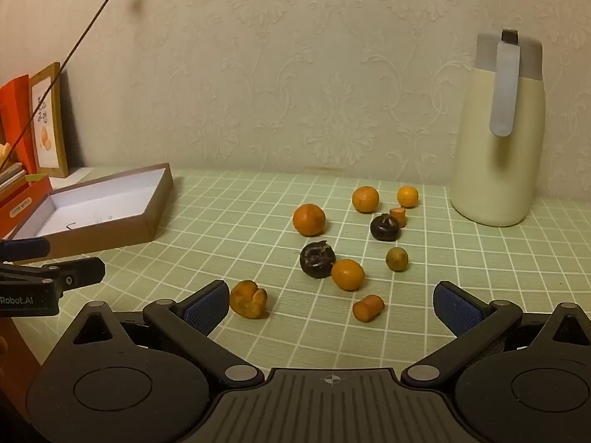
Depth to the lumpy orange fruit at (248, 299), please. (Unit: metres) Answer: 0.269 metres
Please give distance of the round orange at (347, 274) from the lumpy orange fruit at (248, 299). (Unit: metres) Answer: 0.099 metres
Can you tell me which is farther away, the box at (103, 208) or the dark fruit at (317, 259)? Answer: the box
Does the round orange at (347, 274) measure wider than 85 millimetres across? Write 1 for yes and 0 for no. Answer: 0
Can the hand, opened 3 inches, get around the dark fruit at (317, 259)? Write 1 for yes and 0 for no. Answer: 1
